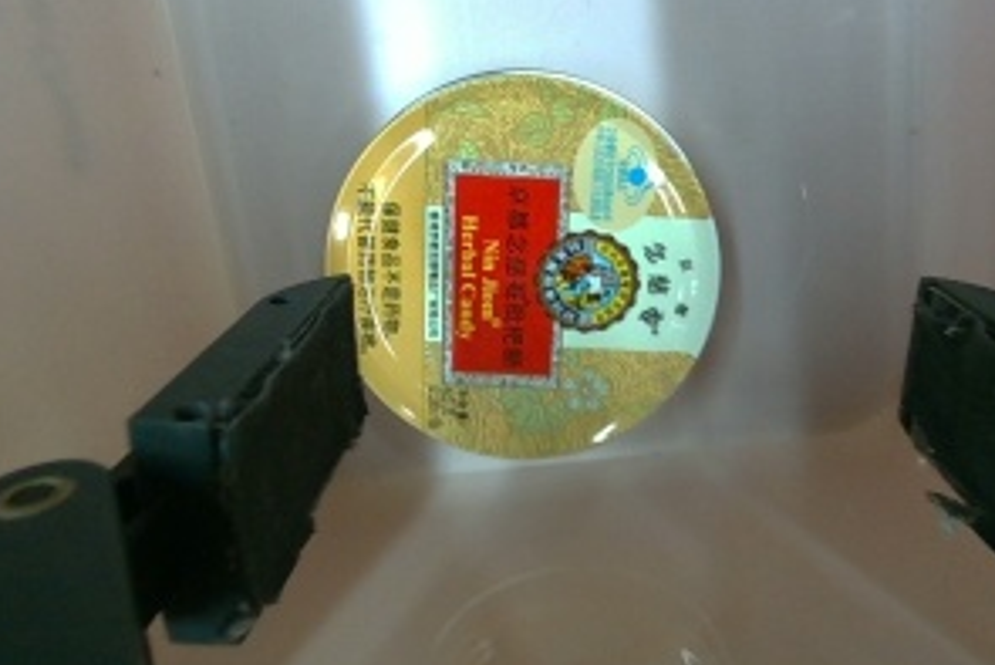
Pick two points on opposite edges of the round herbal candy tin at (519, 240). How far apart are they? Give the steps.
Real span ≈ 6.8 cm
Edge pixels: (466, 79), (588, 447)
Span in pixels = sqrt((588 - 466)^2 + (447 - 79)^2) = 388 px
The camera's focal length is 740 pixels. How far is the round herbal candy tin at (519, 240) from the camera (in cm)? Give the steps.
Distance = focal length * real span / span in pixels = 740 * 6.8 / 388 = 13.0 cm
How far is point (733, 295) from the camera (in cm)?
15.7
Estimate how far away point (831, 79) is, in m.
0.15
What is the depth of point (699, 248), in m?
0.13
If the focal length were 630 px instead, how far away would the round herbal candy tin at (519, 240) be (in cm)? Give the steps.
Distance = focal length * real span / span in pixels = 630 * 6.8 / 388 = 11.0 cm
